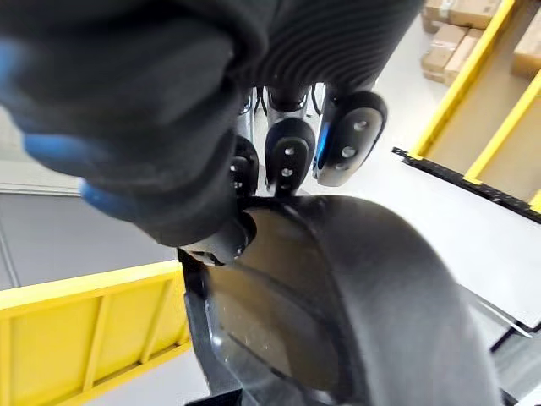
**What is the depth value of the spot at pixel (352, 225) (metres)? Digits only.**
0.087

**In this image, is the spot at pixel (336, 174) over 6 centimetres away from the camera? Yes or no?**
yes

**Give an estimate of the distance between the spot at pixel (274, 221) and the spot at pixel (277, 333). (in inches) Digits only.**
1.6

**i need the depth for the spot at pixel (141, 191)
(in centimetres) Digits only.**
5.7

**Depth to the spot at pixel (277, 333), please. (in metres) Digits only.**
0.090

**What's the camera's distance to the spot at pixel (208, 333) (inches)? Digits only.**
6.2

